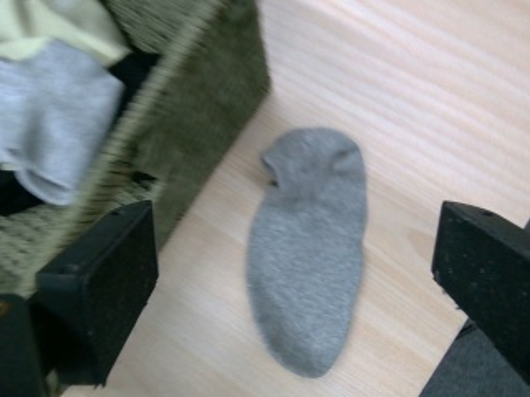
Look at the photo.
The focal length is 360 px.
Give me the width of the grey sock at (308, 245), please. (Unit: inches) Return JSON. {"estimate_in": 3.0}
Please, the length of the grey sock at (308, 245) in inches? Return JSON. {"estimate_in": 6.4}
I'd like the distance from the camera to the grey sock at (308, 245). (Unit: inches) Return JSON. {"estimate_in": 9.3}
